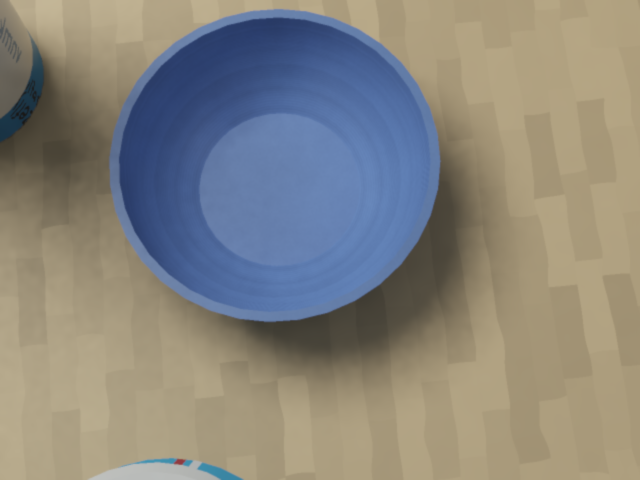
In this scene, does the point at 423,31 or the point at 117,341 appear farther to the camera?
the point at 423,31

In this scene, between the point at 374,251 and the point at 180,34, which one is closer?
the point at 374,251

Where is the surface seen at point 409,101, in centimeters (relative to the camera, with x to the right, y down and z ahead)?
(2.8, -4.4, 36.5)

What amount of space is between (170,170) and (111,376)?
0.070 m

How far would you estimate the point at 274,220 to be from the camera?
1.251 feet

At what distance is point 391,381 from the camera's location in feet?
1.214

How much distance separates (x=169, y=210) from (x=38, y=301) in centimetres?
5.3

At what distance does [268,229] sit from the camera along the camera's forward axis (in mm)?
381

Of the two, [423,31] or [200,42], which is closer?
[200,42]

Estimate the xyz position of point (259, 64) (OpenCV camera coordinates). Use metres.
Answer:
(-0.020, -0.059, 0.384)

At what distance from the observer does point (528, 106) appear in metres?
0.395

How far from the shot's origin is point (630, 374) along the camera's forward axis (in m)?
0.369

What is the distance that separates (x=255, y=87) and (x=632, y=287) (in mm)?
141

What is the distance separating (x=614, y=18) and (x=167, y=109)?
15.9 centimetres

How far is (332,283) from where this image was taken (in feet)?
1.194

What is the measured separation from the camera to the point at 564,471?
36.1cm

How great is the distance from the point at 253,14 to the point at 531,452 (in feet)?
0.542

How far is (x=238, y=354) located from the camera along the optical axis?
0.373m

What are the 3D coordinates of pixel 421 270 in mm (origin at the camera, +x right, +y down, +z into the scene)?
(33, 10, 380)

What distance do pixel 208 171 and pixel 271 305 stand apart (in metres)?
0.057

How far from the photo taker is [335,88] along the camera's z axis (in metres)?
0.385
